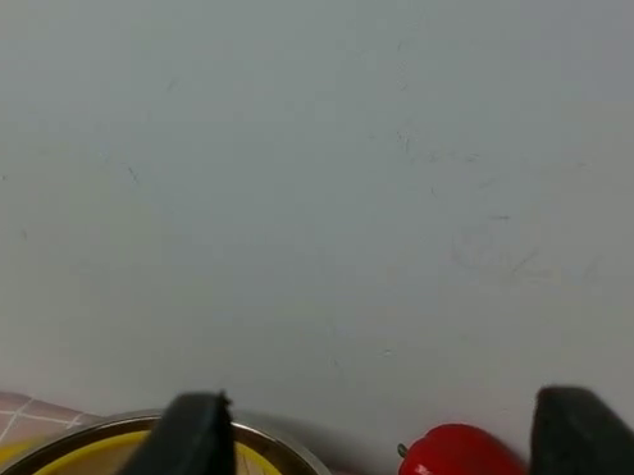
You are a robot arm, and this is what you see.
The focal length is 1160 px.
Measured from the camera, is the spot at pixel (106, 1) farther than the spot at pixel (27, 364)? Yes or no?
no

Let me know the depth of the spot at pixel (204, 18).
26.4 in

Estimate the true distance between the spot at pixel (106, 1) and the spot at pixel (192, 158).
4.5 in

